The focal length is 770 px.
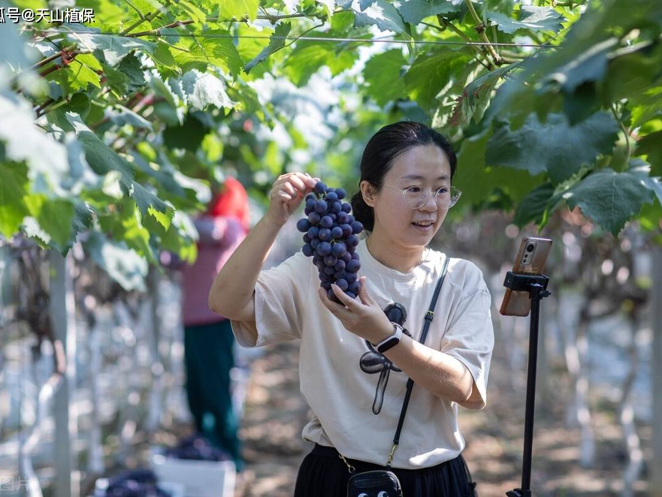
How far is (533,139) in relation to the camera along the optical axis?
207cm

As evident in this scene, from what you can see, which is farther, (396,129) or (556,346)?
(556,346)

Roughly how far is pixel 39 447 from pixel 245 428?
174cm

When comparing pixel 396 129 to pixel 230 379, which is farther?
pixel 230 379

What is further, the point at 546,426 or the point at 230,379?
the point at 546,426

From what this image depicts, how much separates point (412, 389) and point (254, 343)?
1.37 ft

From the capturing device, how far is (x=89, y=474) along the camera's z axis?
15.9 ft

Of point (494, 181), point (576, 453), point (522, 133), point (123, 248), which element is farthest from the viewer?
point (576, 453)

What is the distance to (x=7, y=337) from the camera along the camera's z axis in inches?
186

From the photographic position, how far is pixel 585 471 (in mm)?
5559

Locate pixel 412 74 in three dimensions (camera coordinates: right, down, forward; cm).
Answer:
(24, -51, 227)

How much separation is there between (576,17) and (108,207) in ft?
5.16

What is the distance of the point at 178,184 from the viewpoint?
2.91m

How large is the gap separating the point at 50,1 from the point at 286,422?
5.81m

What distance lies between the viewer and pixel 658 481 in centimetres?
470

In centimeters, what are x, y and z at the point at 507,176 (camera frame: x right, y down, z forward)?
(60, -24, 259)

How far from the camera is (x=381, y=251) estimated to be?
1.97 m

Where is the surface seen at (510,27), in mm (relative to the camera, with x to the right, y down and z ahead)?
(437, -537, 1861)

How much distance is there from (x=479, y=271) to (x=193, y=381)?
3.41 metres

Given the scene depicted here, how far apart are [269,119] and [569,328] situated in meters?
6.32

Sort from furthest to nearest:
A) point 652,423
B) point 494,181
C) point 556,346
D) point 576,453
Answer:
point 556,346, point 576,453, point 652,423, point 494,181

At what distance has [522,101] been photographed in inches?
47.8

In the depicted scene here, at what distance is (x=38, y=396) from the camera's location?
11.0 ft
